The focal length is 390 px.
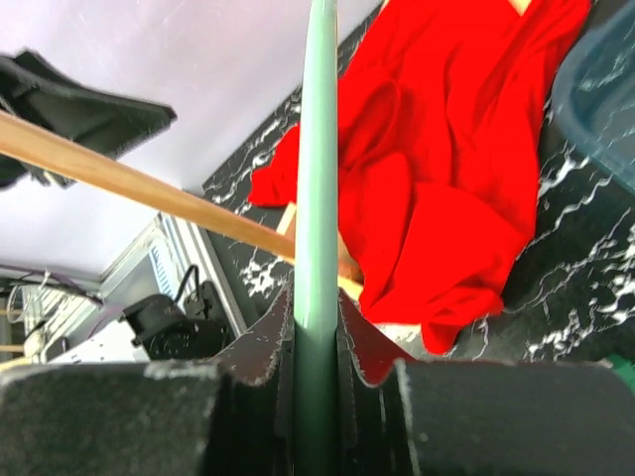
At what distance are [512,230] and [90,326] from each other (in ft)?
2.68

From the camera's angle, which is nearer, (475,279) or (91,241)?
(475,279)

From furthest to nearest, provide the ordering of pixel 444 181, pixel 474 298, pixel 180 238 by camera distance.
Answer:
pixel 180 238 → pixel 444 181 → pixel 474 298

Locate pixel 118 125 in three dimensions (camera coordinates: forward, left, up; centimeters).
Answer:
(27.6, 14.5, 8.4)

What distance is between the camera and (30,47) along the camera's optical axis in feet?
1.55

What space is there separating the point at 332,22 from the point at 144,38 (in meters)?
0.48

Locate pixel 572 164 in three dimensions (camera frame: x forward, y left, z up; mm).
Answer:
(411, -269, 84)

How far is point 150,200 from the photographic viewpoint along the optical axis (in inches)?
9.51

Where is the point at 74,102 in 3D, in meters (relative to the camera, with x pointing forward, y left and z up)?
(0.261, 0.168, 0.095)

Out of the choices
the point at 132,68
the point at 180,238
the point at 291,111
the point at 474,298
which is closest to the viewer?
the point at 474,298

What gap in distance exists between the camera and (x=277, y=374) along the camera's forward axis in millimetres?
68

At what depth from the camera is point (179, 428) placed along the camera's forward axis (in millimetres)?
32

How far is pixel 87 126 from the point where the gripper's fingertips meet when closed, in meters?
0.23

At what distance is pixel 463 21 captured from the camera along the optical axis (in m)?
0.50

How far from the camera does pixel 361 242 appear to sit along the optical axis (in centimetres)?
46.3

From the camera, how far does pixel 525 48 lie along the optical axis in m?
0.41

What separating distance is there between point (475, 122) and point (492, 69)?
0.06 metres

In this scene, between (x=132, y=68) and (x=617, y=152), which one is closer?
(x=617, y=152)

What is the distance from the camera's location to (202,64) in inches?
22.94

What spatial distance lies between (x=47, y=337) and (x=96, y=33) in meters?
0.71

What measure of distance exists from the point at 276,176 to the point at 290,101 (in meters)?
0.16

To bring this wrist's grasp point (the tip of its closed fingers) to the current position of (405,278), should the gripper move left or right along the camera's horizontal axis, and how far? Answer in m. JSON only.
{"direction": "right", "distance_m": 0.088}

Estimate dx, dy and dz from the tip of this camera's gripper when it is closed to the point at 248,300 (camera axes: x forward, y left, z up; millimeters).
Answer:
(452, 111, -71)

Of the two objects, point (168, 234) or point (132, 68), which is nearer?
point (132, 68)

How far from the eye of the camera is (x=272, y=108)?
2.243 feet

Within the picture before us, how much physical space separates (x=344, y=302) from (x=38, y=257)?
0.81 m

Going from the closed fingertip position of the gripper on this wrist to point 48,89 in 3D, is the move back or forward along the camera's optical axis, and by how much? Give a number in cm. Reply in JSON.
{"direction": "forward", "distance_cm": 10.4}
